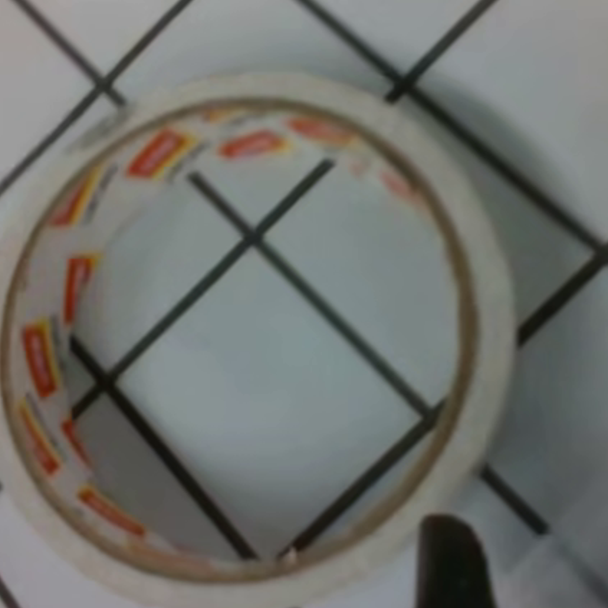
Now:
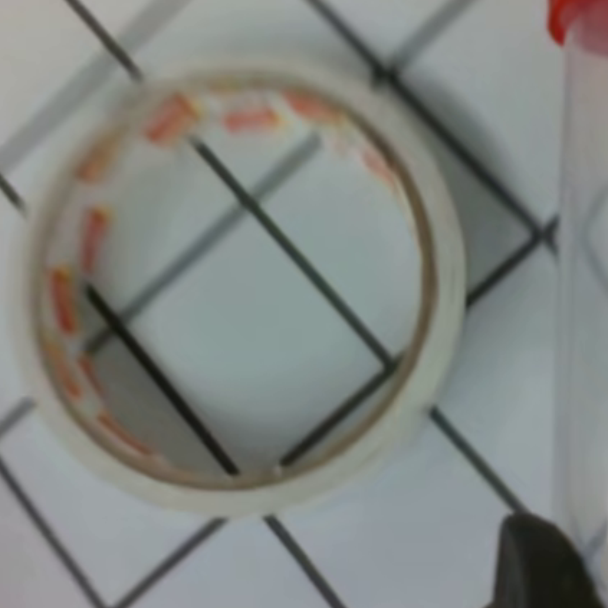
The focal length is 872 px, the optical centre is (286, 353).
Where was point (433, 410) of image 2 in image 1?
[484, 470]
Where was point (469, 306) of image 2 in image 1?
[521, 345]
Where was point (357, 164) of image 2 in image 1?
[375, 187]
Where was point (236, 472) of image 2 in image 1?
[248, 552]
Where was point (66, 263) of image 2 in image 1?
[47, 317]
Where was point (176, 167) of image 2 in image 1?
[168, 201]
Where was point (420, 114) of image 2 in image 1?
[446, 126]
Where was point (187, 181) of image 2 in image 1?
[182, 217]
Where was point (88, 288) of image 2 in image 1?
[72, 342]
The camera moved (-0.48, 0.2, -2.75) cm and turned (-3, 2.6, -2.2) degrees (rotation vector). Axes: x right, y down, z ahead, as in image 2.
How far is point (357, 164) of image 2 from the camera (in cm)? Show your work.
Same point in image 1: (375, 187)
Lens distortion: small
Without the rotation = (375, 187) rotated by (3, -2.6, 2.2) degrees = (343, 143)
Disparity in y = 143 - 164 = -21 px
Pixels from centre = 143 - 353 = -210 px
Depth = (focal length × move down - pixels from centre × move ahead) / disparity = (872 × 0.2 - (-210) × (-2.75)) / (-21) = (174.4 - 577.5) / (-21) = -403.1 / (-21) = 19.2 cm
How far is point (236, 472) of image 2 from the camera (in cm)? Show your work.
Same point in image 1: (248, 552)
Lens distortion: small
Without the rotation = (248, 552) rotated by (3, -2.6, 2.2) degrees = (202, 503)
Disparity in x = 202 - 236 = -34 px
Pixels from centre = 202 - 286 = -84 px
Depth = (focal length × move right - pixels from centre × move ahead) / disparity = (872 × (-0.48) - (-84) × (-2.75)) / (-34) = (-418.56 - 231) / (-34) = -649.56 / (-34) = 19.1 cm
